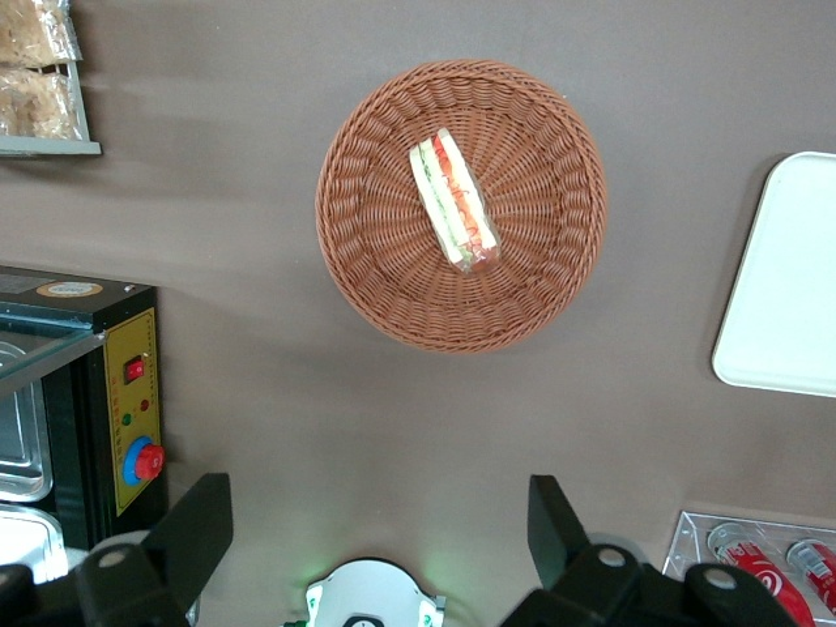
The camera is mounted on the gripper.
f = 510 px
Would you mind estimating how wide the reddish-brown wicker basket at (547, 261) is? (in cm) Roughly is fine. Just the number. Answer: 29
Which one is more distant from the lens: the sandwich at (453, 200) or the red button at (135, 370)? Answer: red button
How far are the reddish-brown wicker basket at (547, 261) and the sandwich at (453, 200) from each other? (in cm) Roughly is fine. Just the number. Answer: 16
